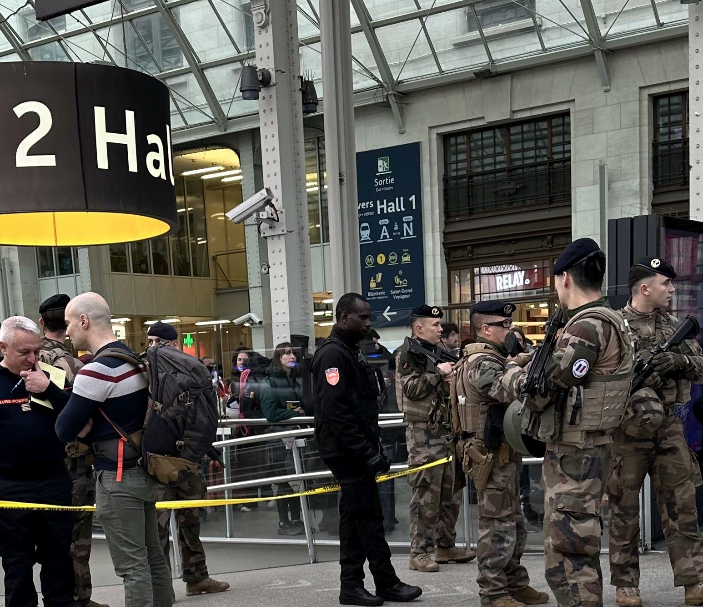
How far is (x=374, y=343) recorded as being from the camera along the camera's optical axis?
11380mm

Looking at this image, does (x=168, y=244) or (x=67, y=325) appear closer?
(x=67, y=325)

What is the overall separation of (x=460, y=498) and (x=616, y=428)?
2.80m

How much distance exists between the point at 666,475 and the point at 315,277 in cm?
1858

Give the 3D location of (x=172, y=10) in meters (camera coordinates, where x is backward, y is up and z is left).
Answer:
(-22.55, 6.89, 4.21)

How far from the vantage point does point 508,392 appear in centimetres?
472

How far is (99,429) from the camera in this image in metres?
4.67

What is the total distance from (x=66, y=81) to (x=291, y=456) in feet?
12.1

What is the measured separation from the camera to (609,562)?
19.9ft

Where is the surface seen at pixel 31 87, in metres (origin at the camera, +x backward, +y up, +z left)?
(-6.14, 1.38, 2.04)

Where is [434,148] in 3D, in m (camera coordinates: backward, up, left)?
(-21.84, 3.59, -1.93)

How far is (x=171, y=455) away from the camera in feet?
15.1

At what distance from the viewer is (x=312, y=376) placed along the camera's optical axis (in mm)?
5903

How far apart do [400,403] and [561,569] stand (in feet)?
11.4

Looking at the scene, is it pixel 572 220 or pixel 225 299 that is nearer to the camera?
pixel 572 220

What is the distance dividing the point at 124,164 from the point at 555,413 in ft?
11.9

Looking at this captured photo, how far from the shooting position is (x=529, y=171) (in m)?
20.9

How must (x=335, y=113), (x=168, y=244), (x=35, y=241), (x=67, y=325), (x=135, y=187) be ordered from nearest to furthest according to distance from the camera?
(x=67, y=325) < (x=135, y=187) < (x=35, y=241) < (x=335, y=113) < (x=168, y=244)

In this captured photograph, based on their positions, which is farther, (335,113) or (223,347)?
(223,347)

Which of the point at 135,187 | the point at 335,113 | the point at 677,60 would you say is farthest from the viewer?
the point at 677,60

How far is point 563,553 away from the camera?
4.02 metres

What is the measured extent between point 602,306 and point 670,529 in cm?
196

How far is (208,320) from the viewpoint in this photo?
30.1 metres
